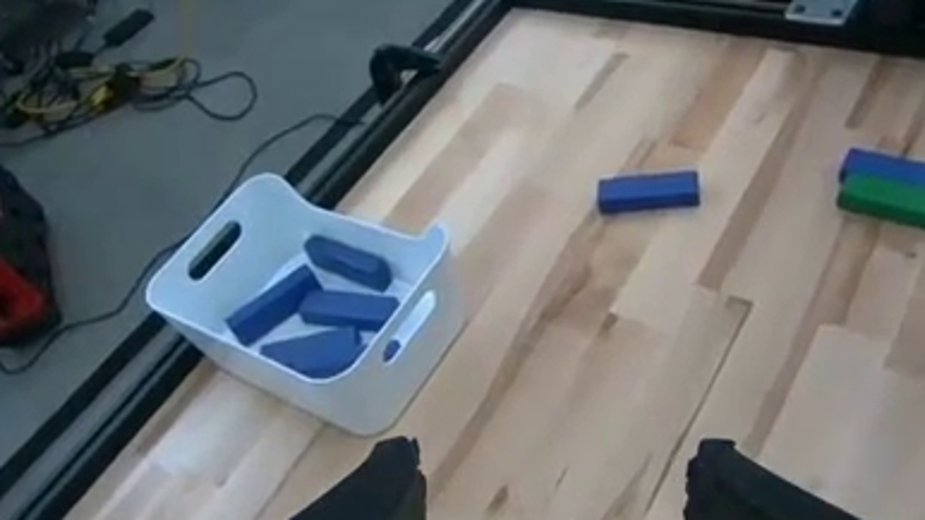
**Question:** How far away is the white bin at x=360, y=401 from the hand's fingertips? No need to be exact.
**Answer:** 390 millimetres

